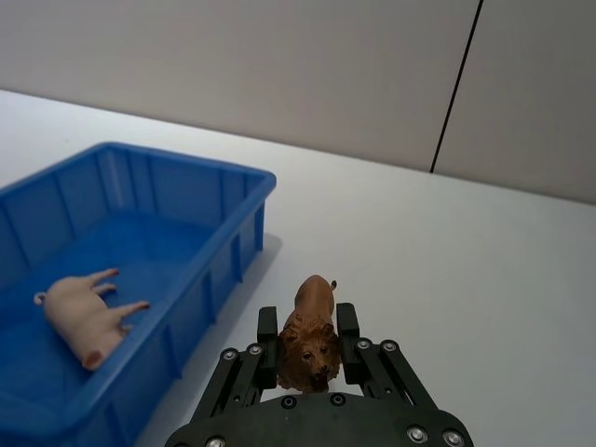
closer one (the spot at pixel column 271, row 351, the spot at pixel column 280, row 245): The spot at pixel column 271, row 351
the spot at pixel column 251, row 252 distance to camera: 0.337 metres
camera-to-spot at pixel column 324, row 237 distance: 0.385 metres
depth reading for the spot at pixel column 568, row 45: 0.413 metres
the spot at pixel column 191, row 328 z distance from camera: 0.239 metres
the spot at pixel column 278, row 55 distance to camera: 0.523 metres
